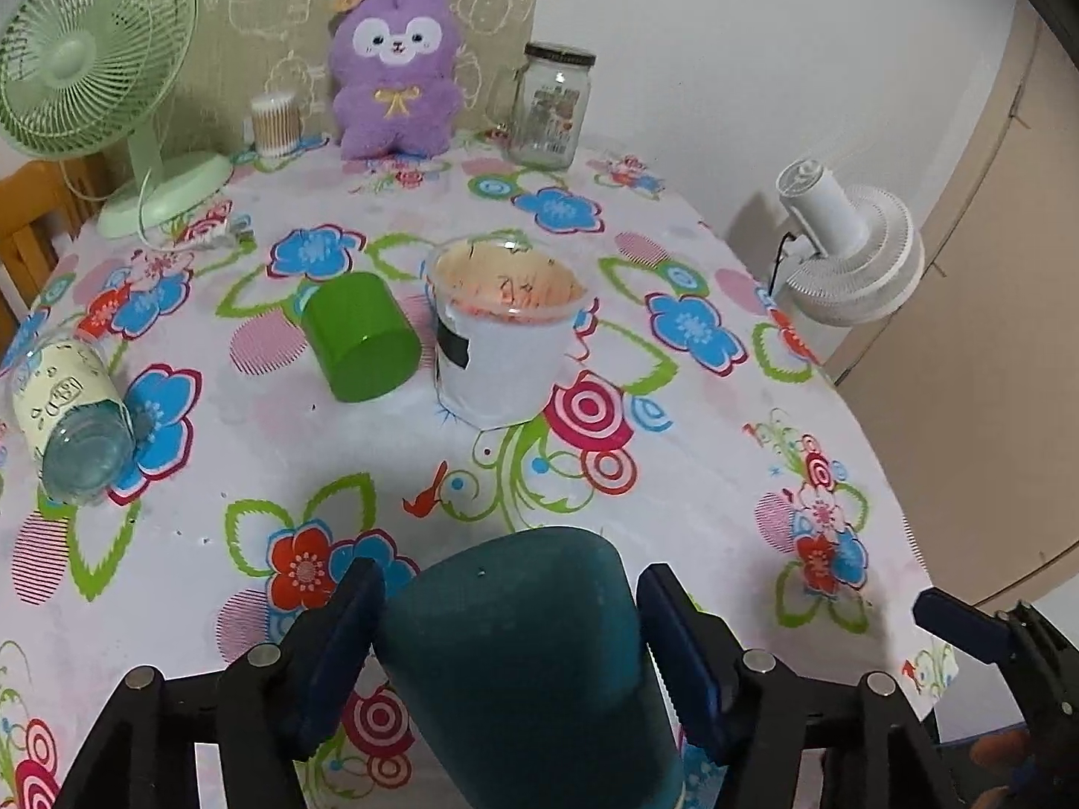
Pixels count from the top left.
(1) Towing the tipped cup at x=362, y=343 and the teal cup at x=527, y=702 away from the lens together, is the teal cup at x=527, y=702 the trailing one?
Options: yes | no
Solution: yes
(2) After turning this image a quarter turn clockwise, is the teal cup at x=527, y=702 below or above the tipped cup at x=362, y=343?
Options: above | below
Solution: below
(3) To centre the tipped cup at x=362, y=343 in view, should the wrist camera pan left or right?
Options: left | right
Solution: left
